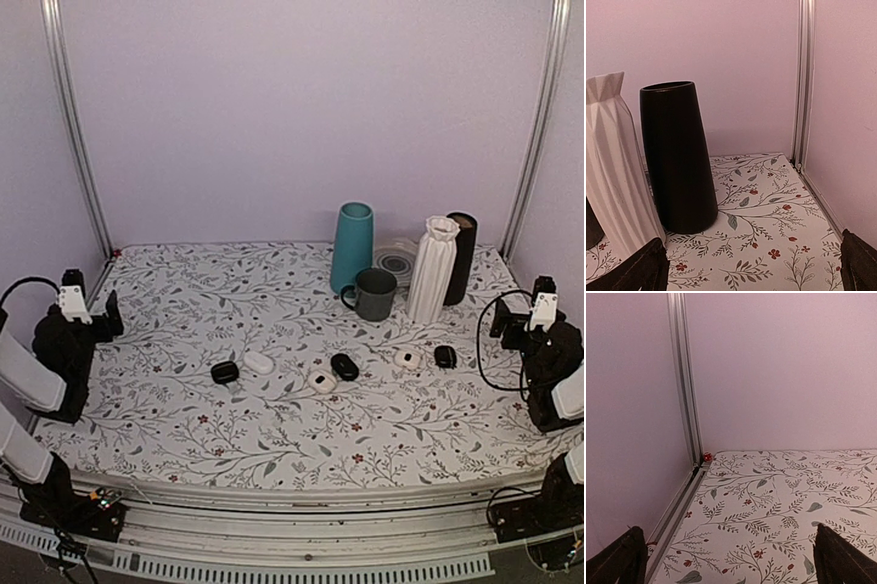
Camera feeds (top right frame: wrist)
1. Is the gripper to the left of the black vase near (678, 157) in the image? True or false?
false
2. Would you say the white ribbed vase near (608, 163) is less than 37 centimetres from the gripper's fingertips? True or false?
true
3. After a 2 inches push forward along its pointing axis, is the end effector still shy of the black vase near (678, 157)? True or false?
true
